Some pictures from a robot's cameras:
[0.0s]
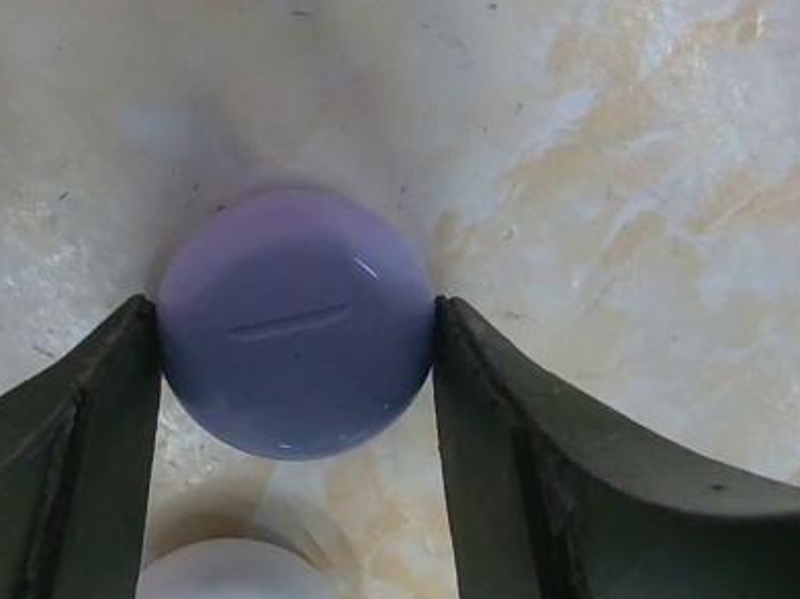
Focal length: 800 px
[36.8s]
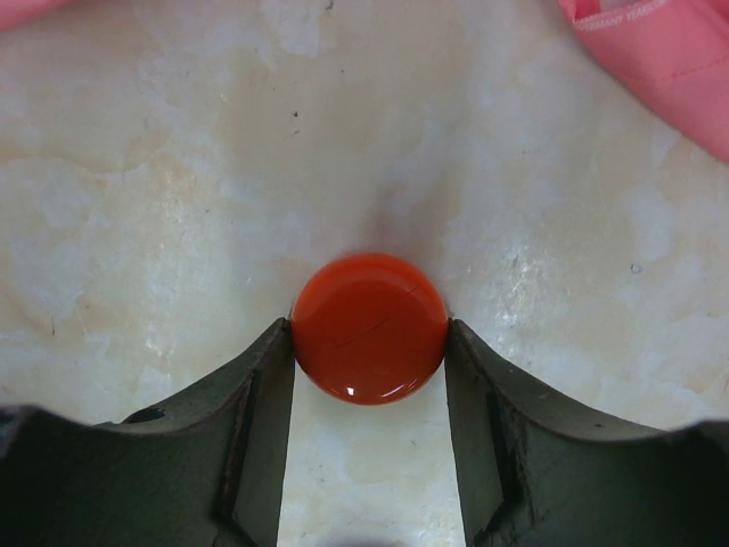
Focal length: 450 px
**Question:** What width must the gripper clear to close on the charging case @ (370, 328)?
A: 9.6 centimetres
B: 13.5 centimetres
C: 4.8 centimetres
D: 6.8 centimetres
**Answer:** C

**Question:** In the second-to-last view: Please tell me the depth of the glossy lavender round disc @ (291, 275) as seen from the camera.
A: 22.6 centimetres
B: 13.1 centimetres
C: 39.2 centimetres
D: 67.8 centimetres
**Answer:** B

